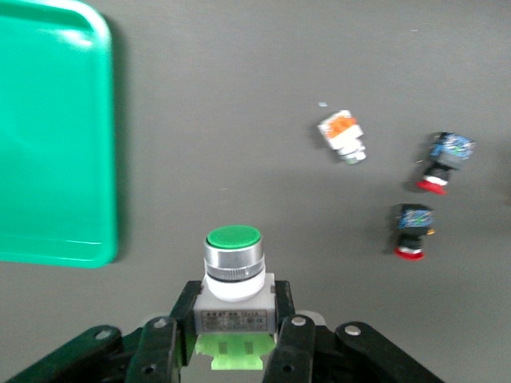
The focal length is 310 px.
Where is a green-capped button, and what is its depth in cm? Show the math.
Position in the image: (233, 237)
Endpoints: (207, 237), (260, 237)
Apparent size = 260 - 207 = 53 px
Real size ~ 2.6 cm
Depth = focal length * real size / apparent size = 310 * 2.6 / 53 = 15.2 cm
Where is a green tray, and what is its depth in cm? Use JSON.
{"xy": [57, 175], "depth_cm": 41.2}
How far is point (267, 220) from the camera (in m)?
0.44
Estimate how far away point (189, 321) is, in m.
0.13
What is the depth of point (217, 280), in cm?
14.1
